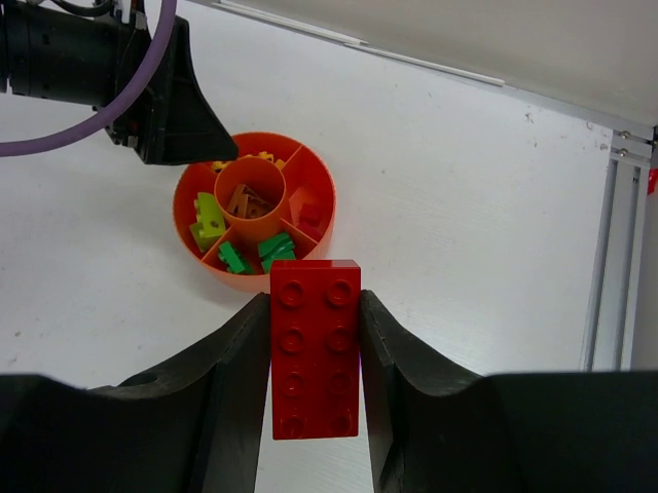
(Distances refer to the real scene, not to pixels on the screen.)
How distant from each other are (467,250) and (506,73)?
27.9cm

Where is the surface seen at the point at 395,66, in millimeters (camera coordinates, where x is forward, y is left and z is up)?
(550, -87, 249)

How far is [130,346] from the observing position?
0.418 meters

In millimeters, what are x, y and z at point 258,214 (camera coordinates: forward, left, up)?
(392, 70, 34)

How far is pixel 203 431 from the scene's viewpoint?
6.8 cm

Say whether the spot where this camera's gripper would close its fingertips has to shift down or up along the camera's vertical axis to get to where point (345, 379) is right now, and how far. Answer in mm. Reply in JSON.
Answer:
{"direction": "down", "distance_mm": 27}

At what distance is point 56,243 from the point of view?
45.3 centimetres

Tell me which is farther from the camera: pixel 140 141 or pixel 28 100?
pixel 28 100

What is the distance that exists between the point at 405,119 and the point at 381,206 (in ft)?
0.423

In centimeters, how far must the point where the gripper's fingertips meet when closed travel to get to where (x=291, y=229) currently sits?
22.0

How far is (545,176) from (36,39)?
1.681 feet

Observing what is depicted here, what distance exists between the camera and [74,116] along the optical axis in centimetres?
51.0

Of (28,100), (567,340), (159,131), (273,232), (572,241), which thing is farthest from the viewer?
(28,100)

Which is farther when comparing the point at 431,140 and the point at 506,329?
the point at 431,140

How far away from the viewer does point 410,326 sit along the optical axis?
433 mm

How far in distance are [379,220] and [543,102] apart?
29.2 cm

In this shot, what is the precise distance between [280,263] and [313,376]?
0.042 meters

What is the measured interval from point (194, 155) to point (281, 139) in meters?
0.101

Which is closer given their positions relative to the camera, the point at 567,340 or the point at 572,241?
the point at 567,340

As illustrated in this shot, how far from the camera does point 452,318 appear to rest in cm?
43.7

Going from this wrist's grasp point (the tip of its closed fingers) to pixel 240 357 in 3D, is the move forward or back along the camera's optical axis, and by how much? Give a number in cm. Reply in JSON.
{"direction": "back", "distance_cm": 5.6}

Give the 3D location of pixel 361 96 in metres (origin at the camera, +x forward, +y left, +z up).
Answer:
(0.530, -0.040, 0.201)

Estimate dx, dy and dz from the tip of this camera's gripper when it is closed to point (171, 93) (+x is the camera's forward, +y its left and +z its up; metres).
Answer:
(0.129, 0.105, 0.126)

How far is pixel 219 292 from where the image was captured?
440mm

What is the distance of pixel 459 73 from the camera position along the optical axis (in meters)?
0.556

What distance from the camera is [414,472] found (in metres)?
0.064

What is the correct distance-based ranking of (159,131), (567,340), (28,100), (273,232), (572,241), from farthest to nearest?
(28,100)
(572,241)
(567,340)
(273,232)
(159,131)
